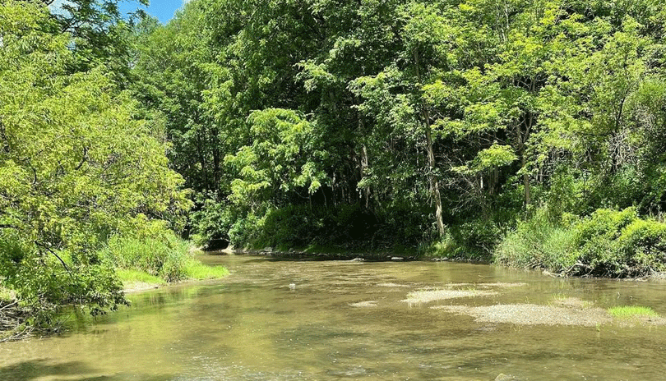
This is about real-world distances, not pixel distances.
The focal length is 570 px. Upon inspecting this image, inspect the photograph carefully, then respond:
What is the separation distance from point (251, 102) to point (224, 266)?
43.0 feet

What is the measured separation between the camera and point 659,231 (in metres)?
16.8

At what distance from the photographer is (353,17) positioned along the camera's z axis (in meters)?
29.8

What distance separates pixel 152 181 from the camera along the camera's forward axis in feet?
45.5

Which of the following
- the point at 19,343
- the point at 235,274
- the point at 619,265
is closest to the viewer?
the point at 19,343

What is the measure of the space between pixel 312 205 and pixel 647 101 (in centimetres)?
2197

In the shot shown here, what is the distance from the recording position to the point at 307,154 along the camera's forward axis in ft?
104

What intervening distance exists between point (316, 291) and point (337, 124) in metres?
15.8

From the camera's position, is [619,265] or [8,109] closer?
[8,109]

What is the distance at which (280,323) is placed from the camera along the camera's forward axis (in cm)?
1226

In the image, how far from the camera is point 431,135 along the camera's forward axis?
27922 mm

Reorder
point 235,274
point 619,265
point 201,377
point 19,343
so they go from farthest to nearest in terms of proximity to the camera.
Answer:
point 235,274, point 619,265, point 19,343, point 201,377

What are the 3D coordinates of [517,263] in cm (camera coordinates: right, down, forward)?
(707, 279, 2184)

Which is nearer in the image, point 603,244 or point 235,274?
point 603,244

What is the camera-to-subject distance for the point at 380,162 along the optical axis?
29094mm

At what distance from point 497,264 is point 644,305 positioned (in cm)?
1052

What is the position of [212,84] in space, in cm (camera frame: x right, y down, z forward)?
(-872, -771, 4131)

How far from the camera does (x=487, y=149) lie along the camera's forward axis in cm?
2642

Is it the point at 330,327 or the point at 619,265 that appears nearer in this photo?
the point at 330,327

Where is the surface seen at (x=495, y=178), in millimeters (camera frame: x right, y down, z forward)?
(7959, -584, 27969)

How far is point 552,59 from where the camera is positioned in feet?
78.3

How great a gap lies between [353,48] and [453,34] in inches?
200

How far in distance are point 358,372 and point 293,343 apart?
2265 mm
